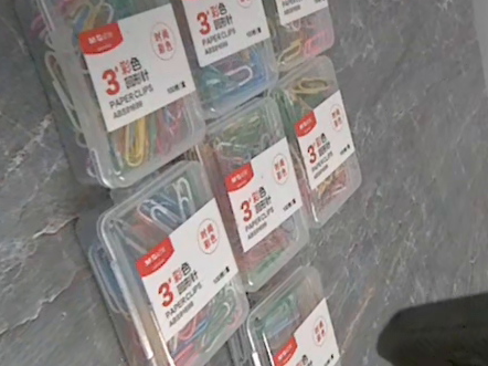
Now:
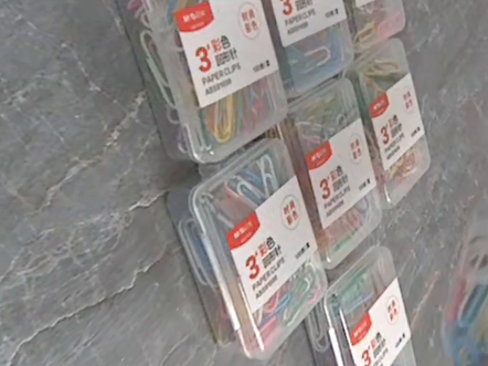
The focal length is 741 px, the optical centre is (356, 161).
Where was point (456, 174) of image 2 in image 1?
[392, 189]
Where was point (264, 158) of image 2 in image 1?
[180, 181]
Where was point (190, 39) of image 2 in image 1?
[96, 61]
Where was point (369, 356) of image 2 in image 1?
out of view
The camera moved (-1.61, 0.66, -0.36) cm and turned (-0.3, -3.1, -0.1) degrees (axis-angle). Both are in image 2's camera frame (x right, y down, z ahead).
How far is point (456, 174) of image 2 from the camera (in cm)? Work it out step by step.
Match in image 1: (392, 189)
Lens distortion: small
Corrected for the turn = (392, 189) rotated by (0.3, 3.1, 0.1) degrees = (432, 185)
Parallax in x = 432 - 456 = -24 px
Pixels from centre = 432 - 356 = 76 px
Depth = (focal length * move right - pixels from centre * move ahead) / parallax = (741 * (-1.61) - 76 * (-0.36)) / (-24) = (-1193.01 - (-27.36)) / (-24) = -1165.65 / (-24) = 48.6 cm
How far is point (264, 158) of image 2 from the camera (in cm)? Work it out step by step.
Match in image 1: (180, 181)
Lens distortion: small
Corrected for the turn = (180, 181) rotated by (0.3, 3.1, 0.1) degrees = (222, 177)
Parallax in x = 222 - 264 = -42 px
Pixels from centre = 222 - 356 = -134 px
Depth = (focal length * move right - pixels from centre * move ahead) / parallax = (741 * (-1.61) - (-134) * (-0.36)) / (-42) = (-1193.01 - 48.24) / (-42) = -1241.25 / (-42) = 29.6 cm
